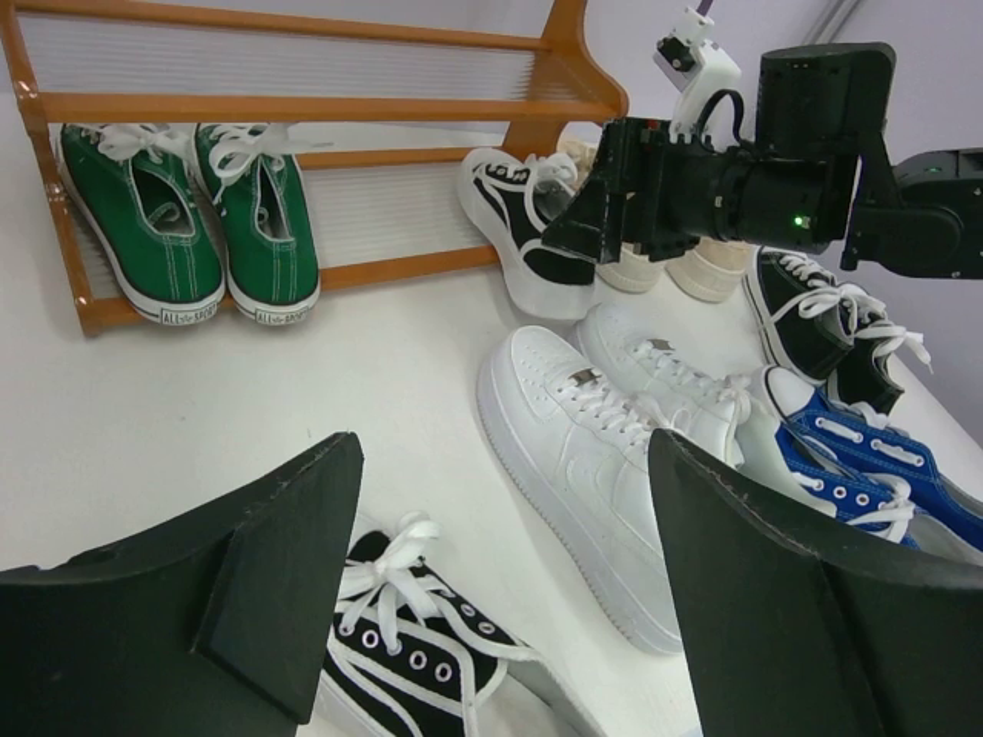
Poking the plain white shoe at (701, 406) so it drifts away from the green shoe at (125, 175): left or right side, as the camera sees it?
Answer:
Left
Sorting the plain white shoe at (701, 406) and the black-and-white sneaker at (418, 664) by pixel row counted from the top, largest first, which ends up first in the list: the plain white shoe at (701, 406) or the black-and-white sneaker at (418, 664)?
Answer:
The black-and-white sneaker
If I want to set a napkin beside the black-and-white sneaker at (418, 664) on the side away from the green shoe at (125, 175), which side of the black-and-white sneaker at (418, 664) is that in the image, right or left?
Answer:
Right
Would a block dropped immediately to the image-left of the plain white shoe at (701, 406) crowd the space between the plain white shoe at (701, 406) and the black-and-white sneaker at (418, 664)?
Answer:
Yes
